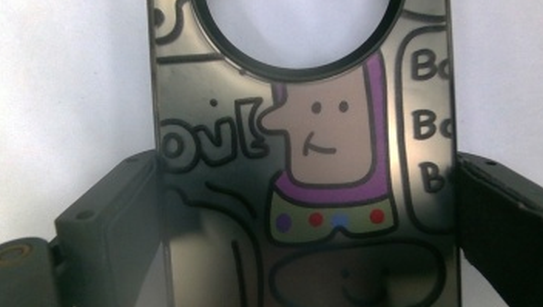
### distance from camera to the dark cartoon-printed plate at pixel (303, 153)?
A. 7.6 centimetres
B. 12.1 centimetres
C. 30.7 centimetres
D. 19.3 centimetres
A.

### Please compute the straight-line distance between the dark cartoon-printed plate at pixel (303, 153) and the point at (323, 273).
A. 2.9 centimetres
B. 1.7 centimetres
A.

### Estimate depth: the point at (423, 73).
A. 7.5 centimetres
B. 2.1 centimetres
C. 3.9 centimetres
A.

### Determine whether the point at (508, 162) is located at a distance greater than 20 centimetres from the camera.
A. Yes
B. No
B.

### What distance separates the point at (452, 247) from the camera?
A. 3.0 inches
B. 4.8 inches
A.

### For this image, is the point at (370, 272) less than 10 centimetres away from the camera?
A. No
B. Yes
B.

